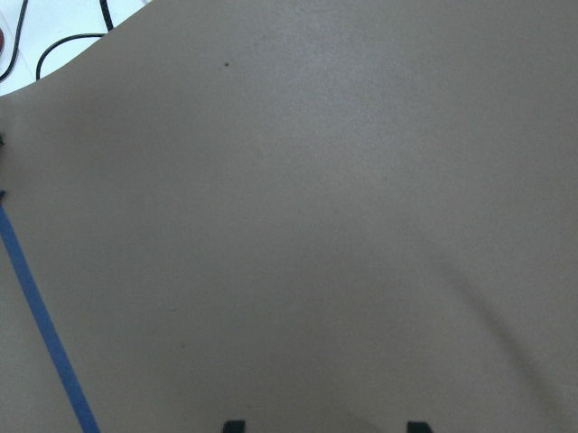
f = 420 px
(1) depth of the spot at <526, 316>
I need it in metres. Tell me briefly.
Solution: About 0.211 m.
(2) How far from the camera would you say the spot at <491, 295> is (metres)? Tell me briefly.
Solution: Depth: 0.215 m.
(3) Am I right that the spot at <479, 72> is closer to the camera than the spot at <27, 90>, or not? Reply YES or NO.
Solution: YES.
(4) the depth at the spot at <235, 244> (metres)? Tell me briefly.
Solution: Approximately 0.248 m.
(5) Check: the spot at <11, 373> nearer than 0.6 m to camera? Reply YES or NO.
Solution: YES.
(6) Tell me the distance between the camera and the spot at <433, 216>. I need it in metres. Tell me briefly.
Solution: Approximately 0.229 m.
